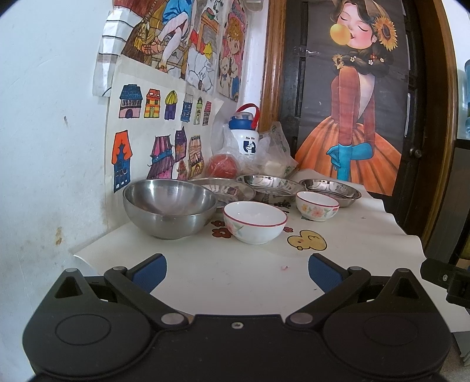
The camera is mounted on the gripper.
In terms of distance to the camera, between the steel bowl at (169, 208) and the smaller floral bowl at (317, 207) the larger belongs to the smaller floral bowl.
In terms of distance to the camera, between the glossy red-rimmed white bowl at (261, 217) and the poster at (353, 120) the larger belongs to the poster.
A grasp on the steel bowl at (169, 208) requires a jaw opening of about 11.1 centimetres.
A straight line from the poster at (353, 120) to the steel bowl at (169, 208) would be 103.6 centimetres long.
